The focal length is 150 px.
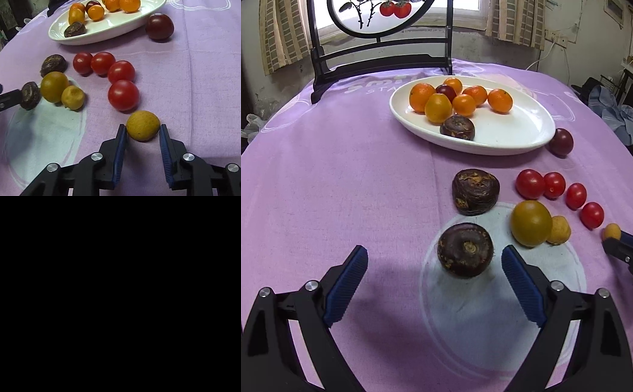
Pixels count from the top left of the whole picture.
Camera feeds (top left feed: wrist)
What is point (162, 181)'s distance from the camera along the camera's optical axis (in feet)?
0.337

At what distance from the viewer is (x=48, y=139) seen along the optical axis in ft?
0.518

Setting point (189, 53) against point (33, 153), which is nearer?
point (33, 153)

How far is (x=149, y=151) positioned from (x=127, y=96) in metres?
0.052

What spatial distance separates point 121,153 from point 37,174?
0.380ft

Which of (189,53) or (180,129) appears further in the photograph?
(189,53)

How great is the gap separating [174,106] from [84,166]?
10.1 cm

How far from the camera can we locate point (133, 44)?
0.708 ft

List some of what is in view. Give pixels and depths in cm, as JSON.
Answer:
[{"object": "small yellow fruit", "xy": [142, 120], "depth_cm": 11.4}]

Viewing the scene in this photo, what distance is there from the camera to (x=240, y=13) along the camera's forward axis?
0.620 feet

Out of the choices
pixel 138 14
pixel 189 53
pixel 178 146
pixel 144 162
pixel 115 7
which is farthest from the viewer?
pixel 115 7

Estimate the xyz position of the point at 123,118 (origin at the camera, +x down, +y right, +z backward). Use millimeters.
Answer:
(20, 3, -147)

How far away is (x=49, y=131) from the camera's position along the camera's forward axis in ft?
0.539

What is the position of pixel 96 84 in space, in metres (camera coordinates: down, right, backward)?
(-0.016, -0.030, -0.185)

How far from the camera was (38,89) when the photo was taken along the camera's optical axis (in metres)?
0.202

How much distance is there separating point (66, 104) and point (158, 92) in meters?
0.101

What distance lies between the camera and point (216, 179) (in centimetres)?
5.7

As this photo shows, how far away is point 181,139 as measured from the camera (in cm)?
11.7
